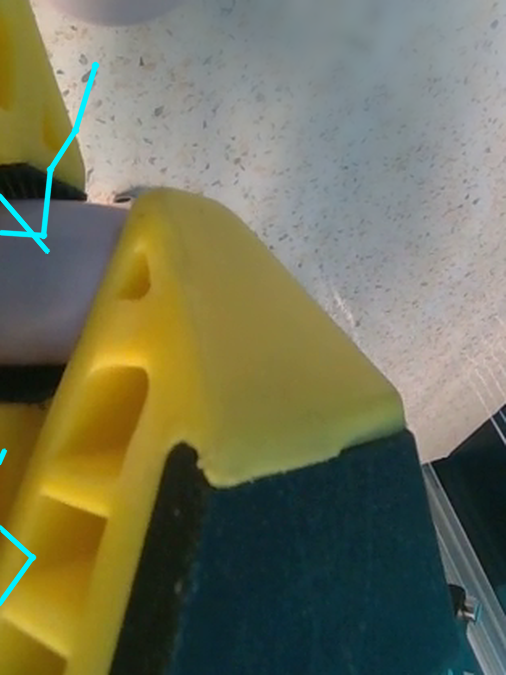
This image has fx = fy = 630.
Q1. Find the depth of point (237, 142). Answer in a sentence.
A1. It's 223mm away.

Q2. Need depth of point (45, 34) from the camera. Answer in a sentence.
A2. Its depth is about 165mm.

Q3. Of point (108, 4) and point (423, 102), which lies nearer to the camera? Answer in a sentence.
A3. Point (108, 4) is nearer the lens.

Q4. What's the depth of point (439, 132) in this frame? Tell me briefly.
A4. Around 254mm.

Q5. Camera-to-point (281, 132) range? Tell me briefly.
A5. Looks like 225mm.

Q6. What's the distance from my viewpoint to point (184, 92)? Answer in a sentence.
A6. It's roughly 196mm from the lens.

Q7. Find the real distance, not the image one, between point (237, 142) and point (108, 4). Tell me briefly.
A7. Around 85mm.

